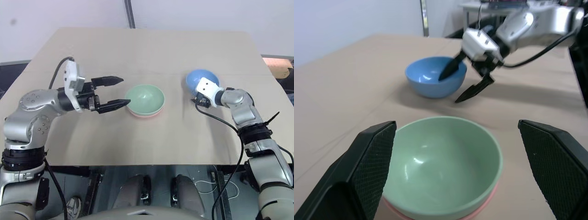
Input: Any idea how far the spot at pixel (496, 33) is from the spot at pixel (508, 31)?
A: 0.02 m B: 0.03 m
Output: A
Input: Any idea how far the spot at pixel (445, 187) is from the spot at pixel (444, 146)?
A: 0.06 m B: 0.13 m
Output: A
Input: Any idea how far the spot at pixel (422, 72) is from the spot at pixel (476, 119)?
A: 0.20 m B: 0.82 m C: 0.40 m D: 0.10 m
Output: A
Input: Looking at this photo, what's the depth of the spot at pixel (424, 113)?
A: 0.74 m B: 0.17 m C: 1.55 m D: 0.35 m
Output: D
